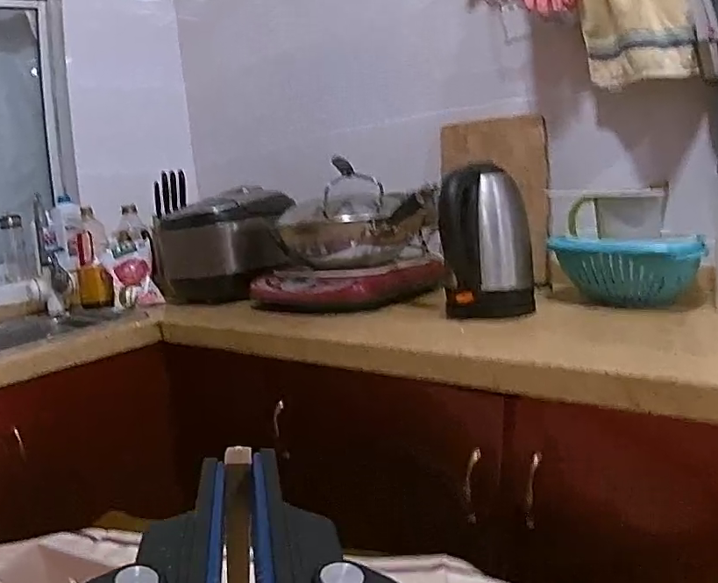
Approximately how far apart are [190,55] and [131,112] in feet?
1.041

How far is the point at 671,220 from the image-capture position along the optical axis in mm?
943

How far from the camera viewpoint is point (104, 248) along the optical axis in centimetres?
129.6

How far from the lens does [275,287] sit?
3.311 feet

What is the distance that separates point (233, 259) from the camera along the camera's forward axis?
3.733ft

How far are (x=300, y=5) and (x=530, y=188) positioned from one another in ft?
2.762

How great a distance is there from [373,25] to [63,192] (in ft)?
3.490

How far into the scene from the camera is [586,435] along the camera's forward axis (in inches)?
22.10

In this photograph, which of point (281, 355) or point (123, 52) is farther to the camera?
point (123, 52)

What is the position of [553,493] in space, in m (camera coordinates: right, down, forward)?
(0.247, 0.233, 0.593)

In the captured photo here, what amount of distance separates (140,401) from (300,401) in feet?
1.263

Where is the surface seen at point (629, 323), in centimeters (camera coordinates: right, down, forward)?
(39.9, 3.7, 71.2)

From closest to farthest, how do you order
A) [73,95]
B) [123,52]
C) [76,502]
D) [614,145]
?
1. [76,502]
2. [614,145]
3. [73,95]
4. [123,52]

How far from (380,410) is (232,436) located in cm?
36.0

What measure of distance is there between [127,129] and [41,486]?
3.895ft

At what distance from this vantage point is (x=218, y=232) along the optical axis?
112.2 cm

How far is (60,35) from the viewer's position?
1.382 m

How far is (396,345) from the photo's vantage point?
0.705 meters

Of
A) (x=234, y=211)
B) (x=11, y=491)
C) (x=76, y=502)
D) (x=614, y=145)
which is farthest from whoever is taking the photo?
(x=234, y=211)

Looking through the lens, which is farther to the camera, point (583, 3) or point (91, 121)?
point (91, 121)

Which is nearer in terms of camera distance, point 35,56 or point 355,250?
point 355,250

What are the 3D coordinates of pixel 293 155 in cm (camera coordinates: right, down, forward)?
(-17.8, -39.2, 151.2)

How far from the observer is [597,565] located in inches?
22.11
